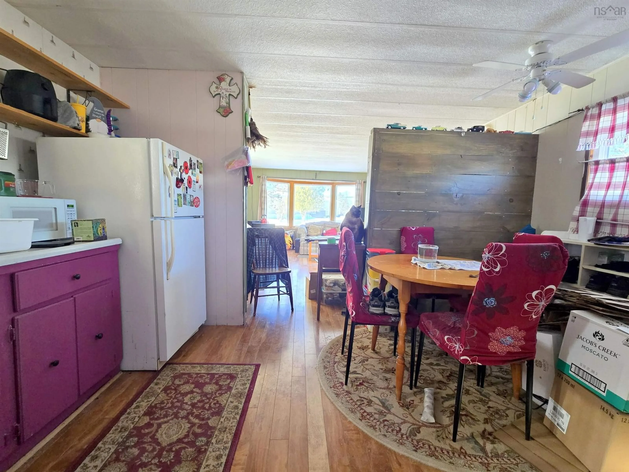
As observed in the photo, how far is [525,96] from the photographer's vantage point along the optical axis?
1.98m

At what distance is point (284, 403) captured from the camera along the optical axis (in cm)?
150

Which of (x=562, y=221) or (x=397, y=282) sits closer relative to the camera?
(x=397, y=282)

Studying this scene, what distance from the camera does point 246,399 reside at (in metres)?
1.52

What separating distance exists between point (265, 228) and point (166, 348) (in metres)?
1.46

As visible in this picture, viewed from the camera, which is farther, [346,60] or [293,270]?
[293,270]

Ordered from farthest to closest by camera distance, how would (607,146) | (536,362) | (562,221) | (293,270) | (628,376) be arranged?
1. (293,270)
2. (562,221)
3. (607,146)
4. (536,362)
5. (628,376)

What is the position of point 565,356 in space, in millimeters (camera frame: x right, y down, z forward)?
(1290, 619, 1294)

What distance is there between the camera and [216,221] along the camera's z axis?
247 cm

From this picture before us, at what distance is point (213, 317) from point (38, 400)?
139cm

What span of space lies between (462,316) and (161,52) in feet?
9.70

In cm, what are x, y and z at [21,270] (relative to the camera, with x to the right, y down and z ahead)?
(-127, 15, 109)

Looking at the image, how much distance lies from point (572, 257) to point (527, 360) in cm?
149

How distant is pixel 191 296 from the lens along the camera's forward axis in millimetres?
2117

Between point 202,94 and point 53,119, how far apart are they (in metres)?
1.16

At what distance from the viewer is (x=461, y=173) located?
2674 millimetres

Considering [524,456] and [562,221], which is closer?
[524,456]

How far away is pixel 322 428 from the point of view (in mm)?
1341

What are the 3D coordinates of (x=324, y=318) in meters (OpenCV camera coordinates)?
(0.11, 0.91, 2.76)

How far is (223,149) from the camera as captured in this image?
2.41 m

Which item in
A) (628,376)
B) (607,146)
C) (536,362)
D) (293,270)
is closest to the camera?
(628,376)

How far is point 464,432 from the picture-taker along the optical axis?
4.38 feet

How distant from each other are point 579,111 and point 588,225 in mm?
1081
